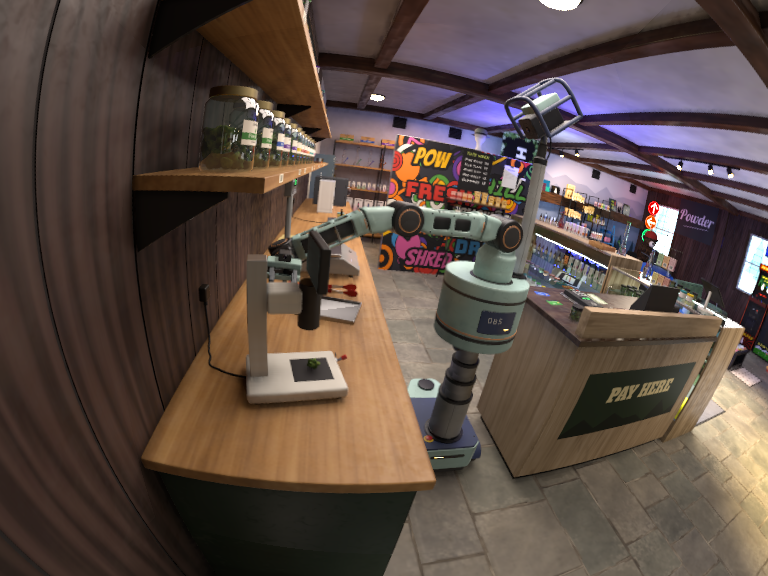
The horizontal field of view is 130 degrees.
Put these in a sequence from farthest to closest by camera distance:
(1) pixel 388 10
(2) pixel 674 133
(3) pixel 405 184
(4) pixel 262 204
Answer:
1. (3) pixel 405 184
2. (2) pixel 674 133
3. (1) pixel 388 10
4. (4) pixel 262 204

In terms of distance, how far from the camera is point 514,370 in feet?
5.43

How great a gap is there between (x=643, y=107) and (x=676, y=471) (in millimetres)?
2997

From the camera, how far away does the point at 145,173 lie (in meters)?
0.44

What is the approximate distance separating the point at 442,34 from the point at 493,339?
87.27 inches

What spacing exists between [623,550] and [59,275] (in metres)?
2.17

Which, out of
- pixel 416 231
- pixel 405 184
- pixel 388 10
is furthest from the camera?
pixel 405 184

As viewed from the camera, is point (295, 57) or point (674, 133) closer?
point (295, 57)

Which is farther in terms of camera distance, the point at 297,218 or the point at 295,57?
the point at 297,218

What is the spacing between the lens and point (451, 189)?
4.37 metres

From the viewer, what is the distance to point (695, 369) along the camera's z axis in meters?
1.50

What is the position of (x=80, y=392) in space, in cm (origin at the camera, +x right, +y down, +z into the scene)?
(-39.8, 13.7, 30.2)

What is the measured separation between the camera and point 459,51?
227.9cm

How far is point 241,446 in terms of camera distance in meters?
0.54

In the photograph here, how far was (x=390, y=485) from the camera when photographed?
51.8 cm

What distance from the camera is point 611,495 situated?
1364 millimetres

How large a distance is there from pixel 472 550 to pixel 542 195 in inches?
264.17

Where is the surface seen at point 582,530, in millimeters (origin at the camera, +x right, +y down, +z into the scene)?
(988, 1207, 1174)

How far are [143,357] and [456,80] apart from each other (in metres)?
3.55

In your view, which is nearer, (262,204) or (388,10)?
(262,204)

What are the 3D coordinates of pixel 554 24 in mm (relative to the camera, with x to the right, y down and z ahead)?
(1016, -1570, 1404)

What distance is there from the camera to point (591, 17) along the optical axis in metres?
1.17

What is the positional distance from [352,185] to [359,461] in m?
5.57
